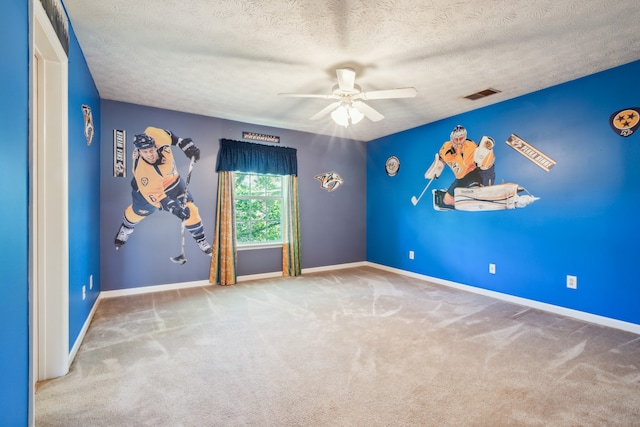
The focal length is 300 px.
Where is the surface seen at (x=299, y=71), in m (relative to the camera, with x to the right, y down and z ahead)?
(-0.21, -1.44, 3.09)

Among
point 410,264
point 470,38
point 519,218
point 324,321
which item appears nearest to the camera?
point 470,38

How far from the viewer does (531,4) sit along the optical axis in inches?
82.0

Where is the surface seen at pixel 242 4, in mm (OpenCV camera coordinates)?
(-533, -1437, 2090)

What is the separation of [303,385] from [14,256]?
5.54 ft

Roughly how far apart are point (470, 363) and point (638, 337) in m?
1.84

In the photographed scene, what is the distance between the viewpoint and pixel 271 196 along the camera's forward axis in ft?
17.4

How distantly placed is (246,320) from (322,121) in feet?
10.4

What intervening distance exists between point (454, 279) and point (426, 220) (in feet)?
3.33

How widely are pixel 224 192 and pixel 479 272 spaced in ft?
12.8

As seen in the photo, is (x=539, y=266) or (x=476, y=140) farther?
(x=476, y=140)

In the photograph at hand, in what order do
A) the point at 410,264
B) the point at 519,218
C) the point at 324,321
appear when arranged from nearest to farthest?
the point at 324,321, the point at 519,218, the point at 410,264

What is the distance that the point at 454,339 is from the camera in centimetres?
272

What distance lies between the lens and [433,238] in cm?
490

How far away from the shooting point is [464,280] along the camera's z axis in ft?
14.6

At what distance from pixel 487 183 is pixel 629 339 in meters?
2.13

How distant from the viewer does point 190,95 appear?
12.4 feet

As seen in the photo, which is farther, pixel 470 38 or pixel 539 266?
pixel 539 266

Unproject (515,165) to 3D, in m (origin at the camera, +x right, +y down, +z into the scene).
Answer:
(2.45, -0.60, 3.80)

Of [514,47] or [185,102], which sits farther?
[185,102]

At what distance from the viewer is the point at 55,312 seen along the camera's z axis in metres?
2.07

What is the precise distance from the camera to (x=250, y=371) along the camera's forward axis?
219 centimetres

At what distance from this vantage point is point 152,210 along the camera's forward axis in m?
4.27
